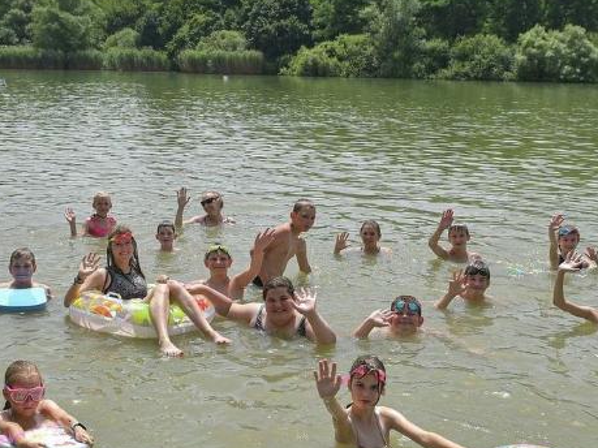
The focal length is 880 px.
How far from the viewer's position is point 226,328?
376 inches

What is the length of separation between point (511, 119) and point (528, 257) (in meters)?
22.7

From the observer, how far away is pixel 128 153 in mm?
24147

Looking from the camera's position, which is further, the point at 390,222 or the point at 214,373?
the point at 390,222

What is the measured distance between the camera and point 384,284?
11.7 m

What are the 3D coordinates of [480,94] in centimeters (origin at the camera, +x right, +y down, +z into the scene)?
(1044, -748, 5142)

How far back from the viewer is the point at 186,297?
9.22 meters

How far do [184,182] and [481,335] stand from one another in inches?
432

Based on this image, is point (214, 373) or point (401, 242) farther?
point (401, 242)

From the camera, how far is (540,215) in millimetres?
16175

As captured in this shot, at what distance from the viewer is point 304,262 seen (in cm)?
1192

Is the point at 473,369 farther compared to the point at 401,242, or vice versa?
the point at 401,242

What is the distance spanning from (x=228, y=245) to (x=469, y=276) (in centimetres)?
453

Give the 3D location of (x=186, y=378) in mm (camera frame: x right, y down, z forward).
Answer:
(-1040, 1432, 8111)

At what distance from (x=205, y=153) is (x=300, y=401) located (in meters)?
17.2

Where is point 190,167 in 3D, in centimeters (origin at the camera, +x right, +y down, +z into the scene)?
(-268, -140, 2169)

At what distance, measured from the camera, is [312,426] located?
23.3 ft

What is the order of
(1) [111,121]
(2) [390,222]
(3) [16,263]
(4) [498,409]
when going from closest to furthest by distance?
(4) [498,409] < (3) [16,263] < (2) [390,222] < (1) [111,121]

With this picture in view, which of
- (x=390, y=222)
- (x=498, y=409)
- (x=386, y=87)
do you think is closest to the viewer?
(x=498, y=409)

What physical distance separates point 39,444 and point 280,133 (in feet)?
76.6

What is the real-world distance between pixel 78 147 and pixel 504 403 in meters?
19.4

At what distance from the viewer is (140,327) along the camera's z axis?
29.7 ft

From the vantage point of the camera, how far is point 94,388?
25.6 feet
